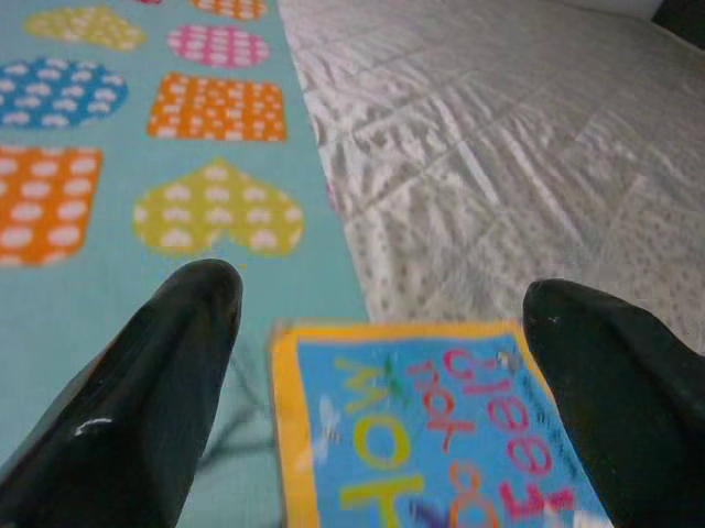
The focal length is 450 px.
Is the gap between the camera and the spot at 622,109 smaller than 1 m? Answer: yes
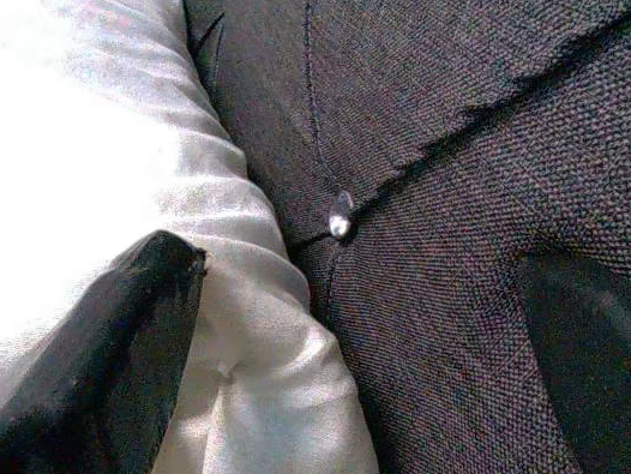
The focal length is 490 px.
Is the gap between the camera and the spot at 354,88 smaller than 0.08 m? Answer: no
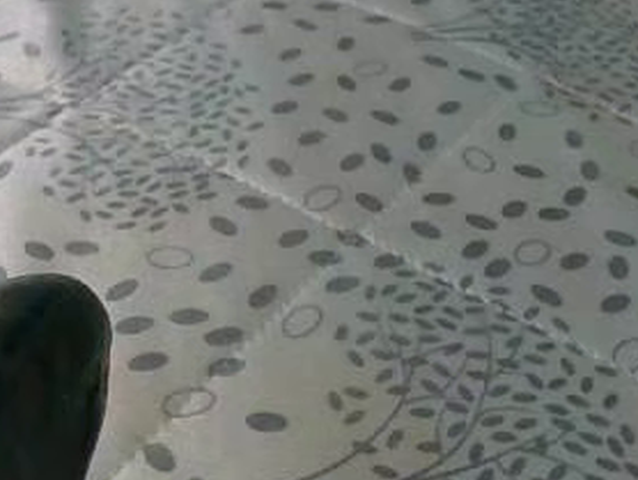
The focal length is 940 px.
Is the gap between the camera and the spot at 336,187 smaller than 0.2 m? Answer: no
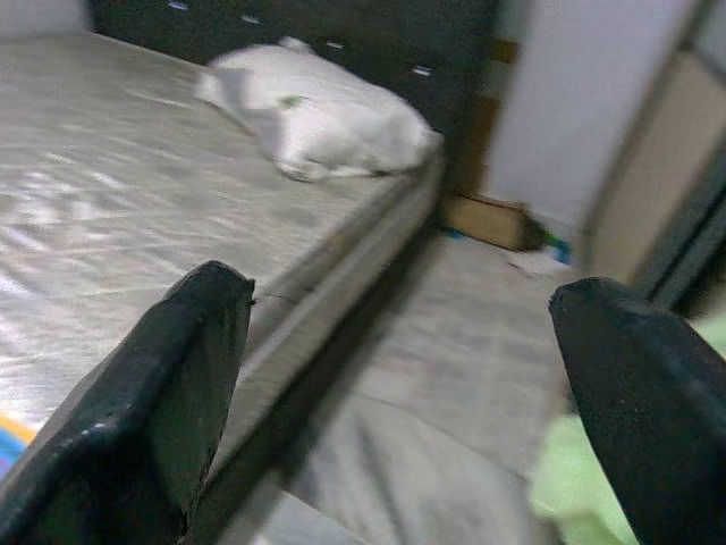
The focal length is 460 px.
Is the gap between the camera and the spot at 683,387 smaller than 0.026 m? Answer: no
